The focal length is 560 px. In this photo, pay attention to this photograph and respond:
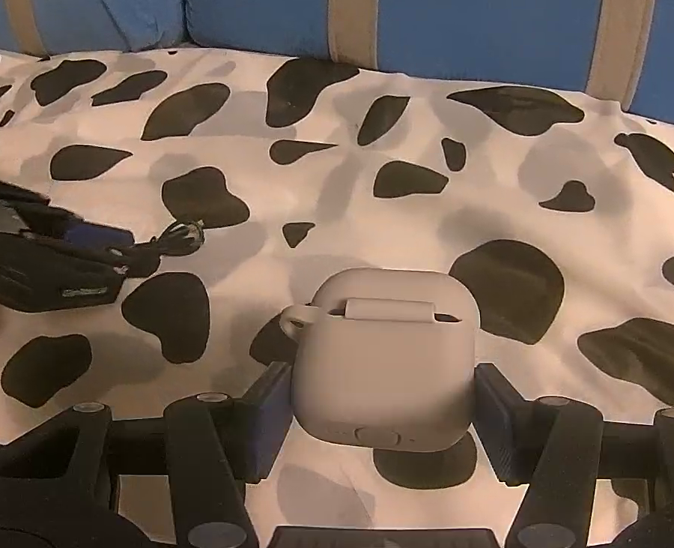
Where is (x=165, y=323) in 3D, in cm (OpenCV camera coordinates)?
(-10.4, 3.0, 32.8)

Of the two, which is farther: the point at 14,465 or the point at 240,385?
the point at 240,385

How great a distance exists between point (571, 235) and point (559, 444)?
0.851 feet

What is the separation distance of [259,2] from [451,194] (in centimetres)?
26.7

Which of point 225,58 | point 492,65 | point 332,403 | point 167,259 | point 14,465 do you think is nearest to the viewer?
point 14,465

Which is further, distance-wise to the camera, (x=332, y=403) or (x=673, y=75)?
(x=673, y=75)

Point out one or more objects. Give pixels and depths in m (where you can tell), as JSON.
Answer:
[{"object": "cable", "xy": [178, 238]}, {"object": "grey silicone earbud case", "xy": [383, 359], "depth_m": 0.133}, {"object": "sheet", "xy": [653, 246], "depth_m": 0.301}]

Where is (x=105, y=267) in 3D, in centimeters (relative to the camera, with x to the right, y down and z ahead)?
(-12.2, -0.2, 27.7)

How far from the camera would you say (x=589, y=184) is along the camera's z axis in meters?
0.340

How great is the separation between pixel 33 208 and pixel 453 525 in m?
0.287

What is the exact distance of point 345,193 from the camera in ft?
1.234

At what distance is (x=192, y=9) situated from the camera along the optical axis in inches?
19.68

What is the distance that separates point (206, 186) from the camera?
1.318 feet

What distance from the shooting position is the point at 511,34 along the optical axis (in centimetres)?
40.1

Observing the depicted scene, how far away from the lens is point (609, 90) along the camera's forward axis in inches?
15.80

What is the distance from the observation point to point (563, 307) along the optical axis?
0.981 ft

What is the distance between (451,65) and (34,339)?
37.7 centimetres

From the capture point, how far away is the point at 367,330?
0.137m
